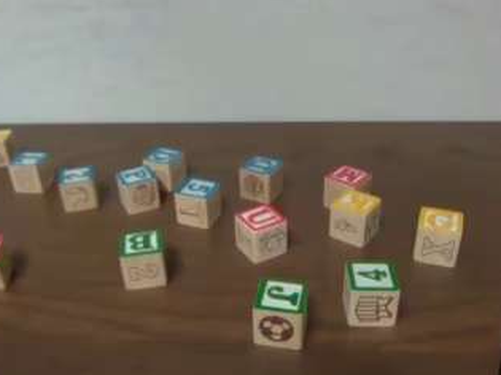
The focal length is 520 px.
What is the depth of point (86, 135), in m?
0.613
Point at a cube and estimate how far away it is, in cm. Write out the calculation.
Location: (280, 305)
Endpoints: (276, 347), (283, 279)
Apparent size = √((283 − 276)² + (347 − 279)²) = 68 px
Actual size ≈ 4.2 cm
Distance from the camera = focal length × actual size ÷ apparent size = 520 × 4.2 ÷ 68 = 32.1 cm
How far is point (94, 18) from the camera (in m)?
0.585
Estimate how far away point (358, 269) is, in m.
0.334
